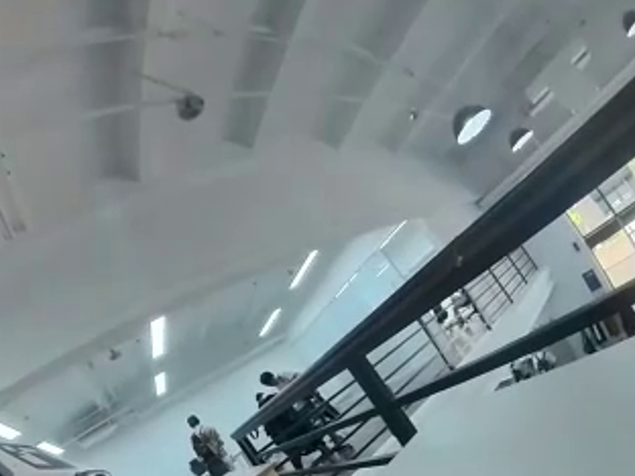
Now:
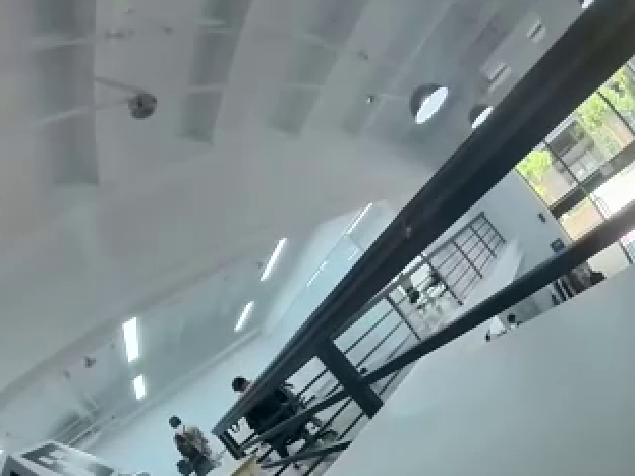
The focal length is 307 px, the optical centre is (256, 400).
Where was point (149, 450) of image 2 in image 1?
[161, 447]
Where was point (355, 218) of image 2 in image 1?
[388, 234]
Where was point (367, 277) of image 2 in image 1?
[409, 303]
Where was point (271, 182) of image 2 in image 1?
[309, 192]
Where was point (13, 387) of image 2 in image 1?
[38, 373]
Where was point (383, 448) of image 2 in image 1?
[420, 474]
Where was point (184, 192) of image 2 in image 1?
[222, 196]
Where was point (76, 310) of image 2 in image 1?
[107, 303]
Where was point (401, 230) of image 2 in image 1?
[452, 260]
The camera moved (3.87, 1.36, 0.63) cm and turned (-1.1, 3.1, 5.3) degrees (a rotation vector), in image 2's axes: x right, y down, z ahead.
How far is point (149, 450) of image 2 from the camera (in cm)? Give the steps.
Same point in image 1: (161, 447)
Lens distortion: small
Without the rotation = (161, 447) rotated by (1.1, -3.1, -5.3) degrees = (147, 451)
Parallax in x = 147 - 149 = -2 px, too small to triangulate
Depth by eye ≈ 627.1 cm
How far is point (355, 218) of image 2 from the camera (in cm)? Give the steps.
Same point in image 1: (388, 234)
Lens distortion: too large to triangulate
Depth by eye ≈ 541.8 cm
